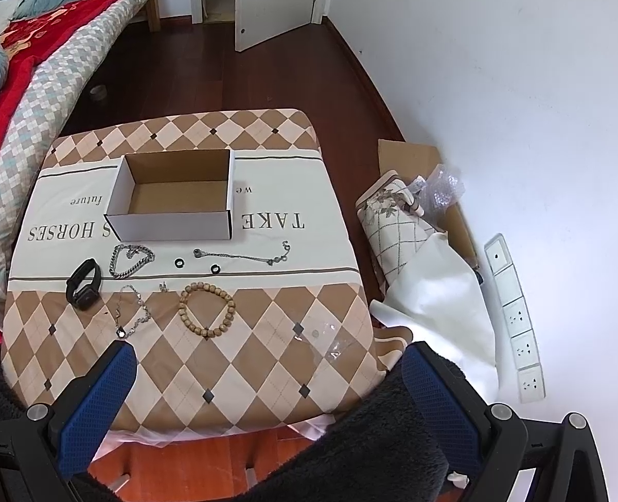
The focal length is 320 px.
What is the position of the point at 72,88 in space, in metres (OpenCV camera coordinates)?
(-0.662, -0.479, 0.636)

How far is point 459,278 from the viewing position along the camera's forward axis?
77.9 cm

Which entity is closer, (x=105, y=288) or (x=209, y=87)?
(x=105, y=288)

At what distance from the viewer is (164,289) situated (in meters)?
0.401

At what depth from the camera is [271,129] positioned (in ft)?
1.934

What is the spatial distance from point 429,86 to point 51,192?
46.16 inches

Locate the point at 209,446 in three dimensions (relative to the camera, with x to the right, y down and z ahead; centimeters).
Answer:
(-23.6, 49.2, 65.9)

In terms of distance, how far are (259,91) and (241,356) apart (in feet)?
4.384

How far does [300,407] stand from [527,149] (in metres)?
0.762

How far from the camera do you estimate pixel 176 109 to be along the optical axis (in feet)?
4.029

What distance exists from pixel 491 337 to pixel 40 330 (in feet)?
3.058

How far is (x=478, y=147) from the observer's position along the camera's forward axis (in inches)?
31.76

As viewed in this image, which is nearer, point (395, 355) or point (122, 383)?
point (122, 383)

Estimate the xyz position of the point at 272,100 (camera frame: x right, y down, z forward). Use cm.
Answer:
(-15.4, -69.8, 134.5)

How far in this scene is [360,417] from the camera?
1.103 feet

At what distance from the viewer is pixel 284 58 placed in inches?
61.62

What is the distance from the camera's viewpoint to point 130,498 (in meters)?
0.534

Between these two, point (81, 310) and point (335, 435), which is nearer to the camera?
point (335, 435)

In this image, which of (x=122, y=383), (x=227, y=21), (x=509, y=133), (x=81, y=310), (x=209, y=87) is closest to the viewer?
(x=122, y=383)

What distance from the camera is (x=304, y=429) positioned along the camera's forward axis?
0.383 m

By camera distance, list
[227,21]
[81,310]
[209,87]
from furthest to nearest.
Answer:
[227,21] → [209,87] → [81,310]

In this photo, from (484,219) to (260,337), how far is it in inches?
29.04

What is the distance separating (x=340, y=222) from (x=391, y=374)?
24.7 cm
